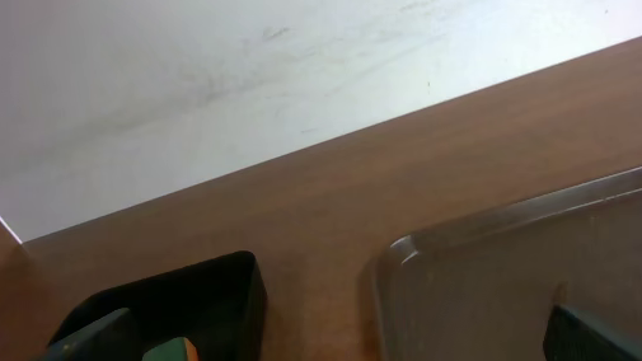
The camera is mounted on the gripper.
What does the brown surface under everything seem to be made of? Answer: Wood, or something wood-like
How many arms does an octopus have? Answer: An octopus has eight arms.
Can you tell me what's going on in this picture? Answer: A brown tray and a black container with something green and orange near it sit on a brown wooden-looking surface in front of a pale, scuffed wall, with dark gripper tips at the bottom edge.
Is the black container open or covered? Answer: The black container looks open at the top.
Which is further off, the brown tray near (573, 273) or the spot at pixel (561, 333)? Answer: Of the two, the brown tray near (573, 273) and the spot at pixel (561, 333), the farther is the brown tray near (573, 273).
